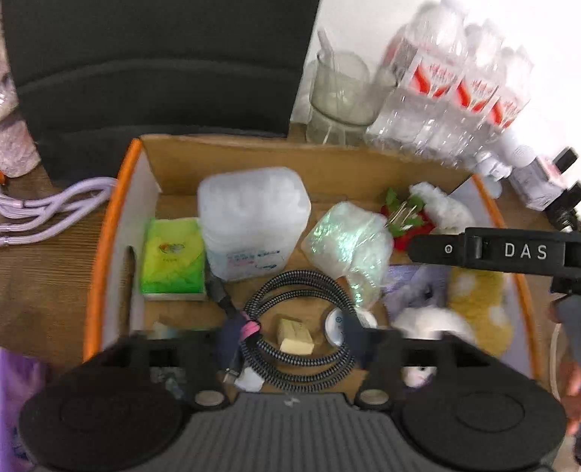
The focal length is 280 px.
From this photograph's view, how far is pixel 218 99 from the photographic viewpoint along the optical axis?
0.19 metres

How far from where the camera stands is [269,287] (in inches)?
8.16

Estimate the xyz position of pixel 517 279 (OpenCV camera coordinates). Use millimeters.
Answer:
(210, 38, 196)

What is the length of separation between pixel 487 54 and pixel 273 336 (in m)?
0.37

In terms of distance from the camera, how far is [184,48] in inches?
5.87

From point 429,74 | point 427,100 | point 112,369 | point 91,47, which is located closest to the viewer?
point 112,369

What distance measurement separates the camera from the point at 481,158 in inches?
13.54

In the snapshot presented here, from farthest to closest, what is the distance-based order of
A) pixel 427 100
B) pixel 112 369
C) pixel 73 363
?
pixel 427 100 > pixel 73 363 > pixel 112 369

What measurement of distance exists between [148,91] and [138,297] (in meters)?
0.15

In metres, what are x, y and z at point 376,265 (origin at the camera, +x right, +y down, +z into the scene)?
(0.062, 0.021, 0.195)

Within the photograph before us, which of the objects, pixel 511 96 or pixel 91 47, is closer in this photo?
pixel 91 47

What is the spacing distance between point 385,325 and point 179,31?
270 mm

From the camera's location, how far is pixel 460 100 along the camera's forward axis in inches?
9.66

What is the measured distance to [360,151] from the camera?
0.22 meters

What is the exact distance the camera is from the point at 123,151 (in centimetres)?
21.3

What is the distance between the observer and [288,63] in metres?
0.17

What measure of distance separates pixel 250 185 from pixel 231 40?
3.97 inches

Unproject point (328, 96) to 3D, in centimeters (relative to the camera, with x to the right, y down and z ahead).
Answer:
(3.8, -13.8, 25.4)

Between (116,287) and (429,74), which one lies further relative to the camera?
(429,74)

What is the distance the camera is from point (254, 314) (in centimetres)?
19.6

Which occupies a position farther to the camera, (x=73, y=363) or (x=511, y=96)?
(x=511, y=96)

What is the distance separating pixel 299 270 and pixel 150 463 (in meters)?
0.18

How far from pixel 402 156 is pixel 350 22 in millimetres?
154
